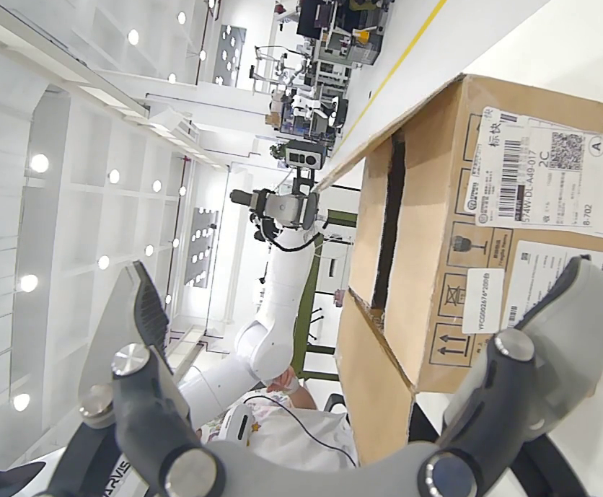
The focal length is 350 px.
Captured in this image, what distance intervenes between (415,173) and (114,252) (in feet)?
22.50

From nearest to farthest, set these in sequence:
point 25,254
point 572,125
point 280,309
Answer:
1. point 572,125
2. point 280,309
3. point 25,254

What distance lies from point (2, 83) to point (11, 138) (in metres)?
0.65

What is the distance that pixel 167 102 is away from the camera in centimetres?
611.2

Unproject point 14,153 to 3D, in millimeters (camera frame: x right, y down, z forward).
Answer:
(-3617, -1195, 4452)

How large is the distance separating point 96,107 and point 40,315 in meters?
3.17

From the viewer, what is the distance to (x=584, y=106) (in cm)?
22.9

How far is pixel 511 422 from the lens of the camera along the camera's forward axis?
2.49 inches

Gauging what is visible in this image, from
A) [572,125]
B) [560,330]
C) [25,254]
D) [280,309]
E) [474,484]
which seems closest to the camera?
[474,484]

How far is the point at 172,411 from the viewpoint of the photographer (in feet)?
0.24

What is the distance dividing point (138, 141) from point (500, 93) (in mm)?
7319

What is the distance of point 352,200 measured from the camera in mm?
2050

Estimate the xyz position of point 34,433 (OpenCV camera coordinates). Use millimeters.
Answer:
(-3722, 2563, 4911)

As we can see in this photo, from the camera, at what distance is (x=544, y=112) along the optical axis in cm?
23.2

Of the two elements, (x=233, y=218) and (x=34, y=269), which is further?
(x=233, y=218)

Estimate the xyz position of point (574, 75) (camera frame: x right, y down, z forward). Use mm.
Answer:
(269, -172, 301)

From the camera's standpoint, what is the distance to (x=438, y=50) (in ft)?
7.38

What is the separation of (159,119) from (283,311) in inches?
245.47

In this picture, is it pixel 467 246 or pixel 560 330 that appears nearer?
pixel 560 330

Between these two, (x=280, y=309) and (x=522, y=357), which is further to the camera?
(x=280, y=309)

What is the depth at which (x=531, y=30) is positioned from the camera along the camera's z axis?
374 millimetres

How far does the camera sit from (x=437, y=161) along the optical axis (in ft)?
0.85

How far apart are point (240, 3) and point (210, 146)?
286.2cm
